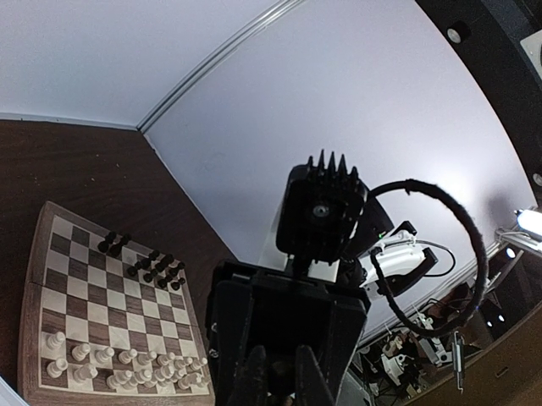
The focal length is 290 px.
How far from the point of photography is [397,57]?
72.4cm

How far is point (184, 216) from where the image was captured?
0.716 metres

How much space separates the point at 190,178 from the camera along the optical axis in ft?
2.798

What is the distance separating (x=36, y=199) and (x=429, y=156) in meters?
0.933

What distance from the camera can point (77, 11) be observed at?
310 millimetres

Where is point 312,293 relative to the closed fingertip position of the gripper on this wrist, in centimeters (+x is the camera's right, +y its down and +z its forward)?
(1.8, -0.6, 6.6)

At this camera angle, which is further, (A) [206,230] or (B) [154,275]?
(A) [206,230]

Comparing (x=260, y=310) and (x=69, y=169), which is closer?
(x=260, y=310)

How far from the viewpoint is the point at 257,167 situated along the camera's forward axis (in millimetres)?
825

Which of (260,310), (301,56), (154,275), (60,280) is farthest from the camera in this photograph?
(301,56)

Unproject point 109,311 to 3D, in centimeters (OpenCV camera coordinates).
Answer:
(-22.4, 13.3, 31.7)

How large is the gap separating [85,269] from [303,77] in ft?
2.403

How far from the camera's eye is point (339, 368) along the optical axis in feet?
0.393

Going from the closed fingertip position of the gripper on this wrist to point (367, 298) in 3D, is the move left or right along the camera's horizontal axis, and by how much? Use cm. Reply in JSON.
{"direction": "right", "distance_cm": 5.6}

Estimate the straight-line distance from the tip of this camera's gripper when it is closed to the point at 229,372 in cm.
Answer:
3.3

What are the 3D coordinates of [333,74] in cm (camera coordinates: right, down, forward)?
(15.9, -39.8, 75.9)

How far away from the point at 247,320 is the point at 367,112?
0.763 meters

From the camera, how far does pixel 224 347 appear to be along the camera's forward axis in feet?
0.393

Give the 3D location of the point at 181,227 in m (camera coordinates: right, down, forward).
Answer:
(-0.236, 0.041, 0.666)

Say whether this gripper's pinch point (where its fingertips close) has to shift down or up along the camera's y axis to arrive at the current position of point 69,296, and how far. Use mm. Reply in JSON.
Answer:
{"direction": "down", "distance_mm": 52}

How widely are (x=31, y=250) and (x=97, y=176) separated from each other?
0.264 m

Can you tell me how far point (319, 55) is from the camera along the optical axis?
756mm

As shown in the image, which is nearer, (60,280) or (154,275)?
(60,280)

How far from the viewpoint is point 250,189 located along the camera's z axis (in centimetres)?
83.6

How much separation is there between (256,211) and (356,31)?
2.081 ft

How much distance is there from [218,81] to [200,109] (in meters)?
0.103

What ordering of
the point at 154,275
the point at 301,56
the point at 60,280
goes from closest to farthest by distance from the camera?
1. the point at 60,280
2. the point at 154,275
3. the point at 301,56
